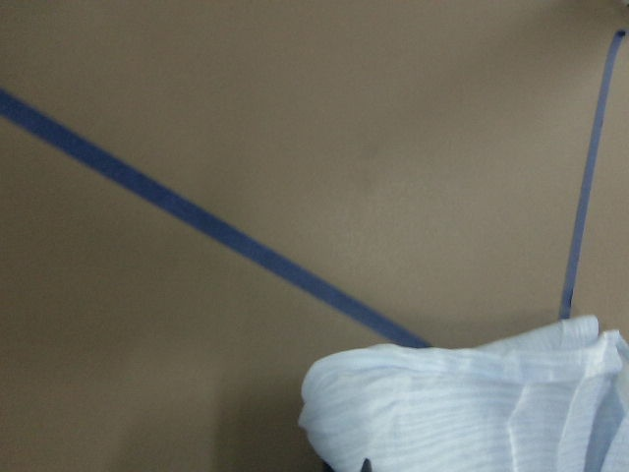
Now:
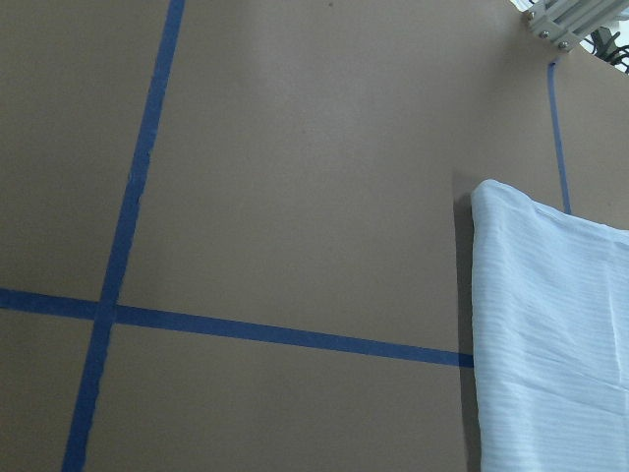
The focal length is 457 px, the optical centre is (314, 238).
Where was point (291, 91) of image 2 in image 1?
out of view
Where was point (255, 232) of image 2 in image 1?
[110, 26]
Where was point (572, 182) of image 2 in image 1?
[598, 174]
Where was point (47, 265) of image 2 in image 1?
out of view
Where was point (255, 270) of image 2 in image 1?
[86, 68]
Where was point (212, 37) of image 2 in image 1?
out of view
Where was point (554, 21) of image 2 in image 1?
out of view
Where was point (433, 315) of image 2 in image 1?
[334, 237]
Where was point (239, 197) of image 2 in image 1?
out of view
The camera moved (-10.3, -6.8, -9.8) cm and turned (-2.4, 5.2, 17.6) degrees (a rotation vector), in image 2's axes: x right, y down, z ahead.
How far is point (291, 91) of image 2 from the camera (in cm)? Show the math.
Same point in image 1: out of view, so can't triangulate
Depth by eye ≈ 34.7 cm
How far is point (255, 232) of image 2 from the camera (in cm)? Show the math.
Same point in image 1: (110, 26)
Lens distortion: small
With the camera's turn undone = (110, 26) rotated by (2.4, -5.2, -17.6) degrees = (-9, 75)
Parallax in x = -9 - 255 = -264 px
Pixels from centre = -9 - 314 = -323 px
Depth = (focal length · move right - pixels from centre · move ahead) / parallax = (457 · (-10.3) - (-323) · (-9.8)) / (-264) = (-4707.1 - 3165.4) / (-264) = -7872.5 / (-264) = 29.8 cm
